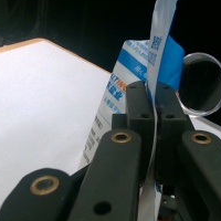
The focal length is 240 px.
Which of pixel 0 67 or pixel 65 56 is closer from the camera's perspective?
pixel 0 67

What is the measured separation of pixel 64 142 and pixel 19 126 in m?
0.072

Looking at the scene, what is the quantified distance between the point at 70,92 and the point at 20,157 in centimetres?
17.6

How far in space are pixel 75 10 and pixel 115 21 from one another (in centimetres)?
27.0

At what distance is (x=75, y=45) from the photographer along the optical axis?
1.617 m

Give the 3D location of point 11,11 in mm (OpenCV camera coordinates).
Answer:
(-671, -677, 1688)

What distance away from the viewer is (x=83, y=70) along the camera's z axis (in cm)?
54.7

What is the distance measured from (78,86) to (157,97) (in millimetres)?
399

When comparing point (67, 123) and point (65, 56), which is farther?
point (65, 56)

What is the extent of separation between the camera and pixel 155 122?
0.088 metres

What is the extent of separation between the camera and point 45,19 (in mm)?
1546

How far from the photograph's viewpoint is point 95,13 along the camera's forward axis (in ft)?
4.713

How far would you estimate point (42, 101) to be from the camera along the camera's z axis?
430mm

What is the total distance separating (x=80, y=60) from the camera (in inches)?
22.86

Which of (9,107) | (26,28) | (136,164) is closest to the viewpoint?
(136,164)

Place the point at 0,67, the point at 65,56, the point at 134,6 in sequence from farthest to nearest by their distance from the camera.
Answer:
the point at 134,6
the point at 65,56
the point at 0,67

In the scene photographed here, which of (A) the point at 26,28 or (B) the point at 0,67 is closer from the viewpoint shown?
(B) the point at 0,67

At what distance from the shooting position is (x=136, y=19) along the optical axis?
52.50 inches

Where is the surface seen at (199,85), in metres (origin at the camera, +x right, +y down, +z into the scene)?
(0.115, -0.032, 0.301)

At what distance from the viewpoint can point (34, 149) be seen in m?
0.344

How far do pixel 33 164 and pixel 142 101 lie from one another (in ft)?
0.863

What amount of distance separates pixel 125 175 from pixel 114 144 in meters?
0.015

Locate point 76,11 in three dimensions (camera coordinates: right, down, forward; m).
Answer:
(-0.203, -0.607, 1.482)
